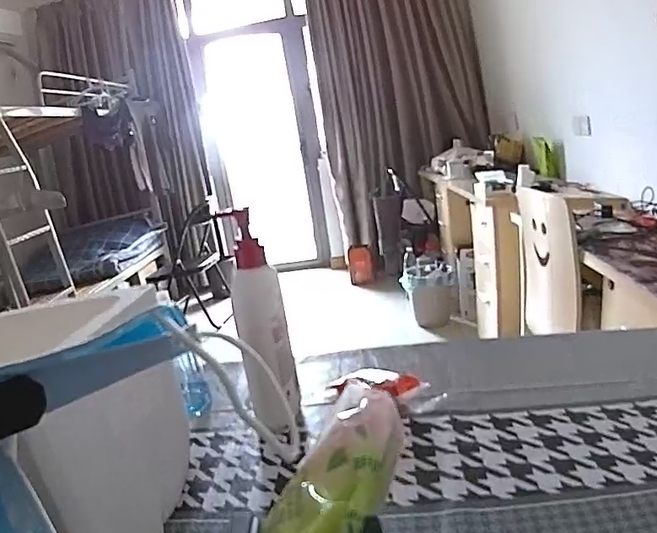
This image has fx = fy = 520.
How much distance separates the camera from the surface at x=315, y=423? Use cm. About 45.1 cm
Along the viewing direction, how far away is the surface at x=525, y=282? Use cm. About 140.0 cm
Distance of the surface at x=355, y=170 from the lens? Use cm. About 379.1 cm
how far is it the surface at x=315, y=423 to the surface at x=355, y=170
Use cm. About 345.6 cm
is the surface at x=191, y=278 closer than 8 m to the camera Yes
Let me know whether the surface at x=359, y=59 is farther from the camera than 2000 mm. Yes
